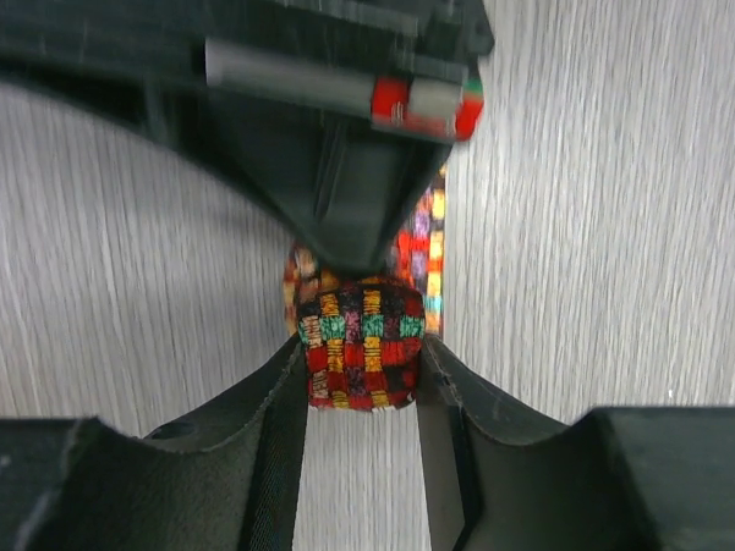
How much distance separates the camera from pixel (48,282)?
179 mm.
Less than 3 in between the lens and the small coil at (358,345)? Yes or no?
No.
